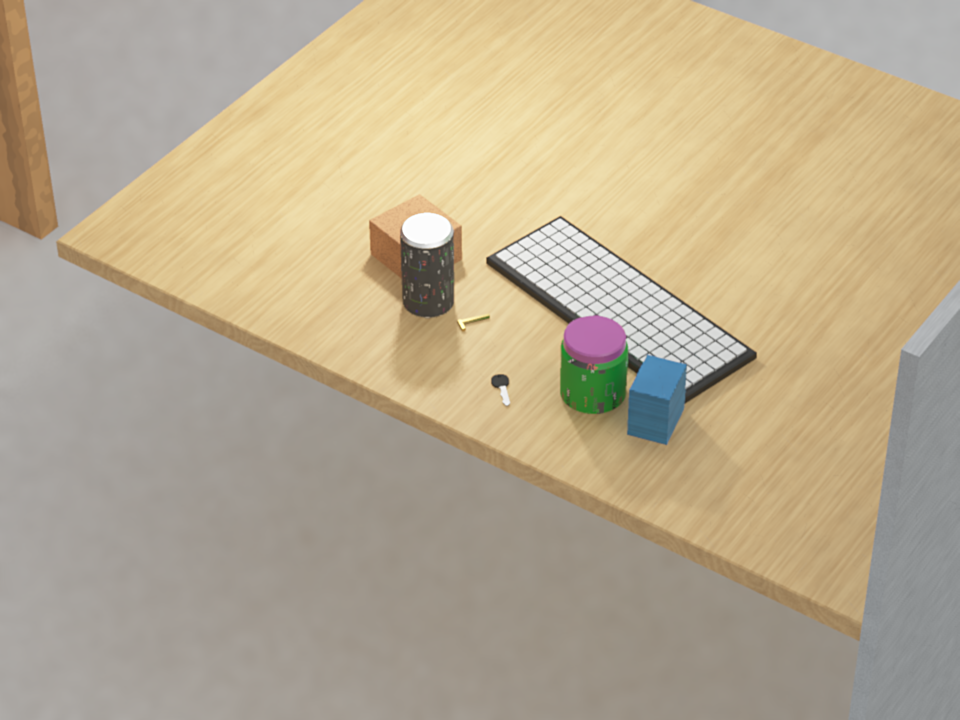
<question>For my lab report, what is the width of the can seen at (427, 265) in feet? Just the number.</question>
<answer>0.2</answer>
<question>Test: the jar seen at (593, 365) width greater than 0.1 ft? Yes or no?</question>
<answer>yes</answer>
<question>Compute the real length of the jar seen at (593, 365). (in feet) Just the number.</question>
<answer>0.4</answer>
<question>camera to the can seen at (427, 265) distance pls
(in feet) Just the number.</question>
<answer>10.1</answer>
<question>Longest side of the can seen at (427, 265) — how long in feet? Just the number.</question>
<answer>0.4</answer>
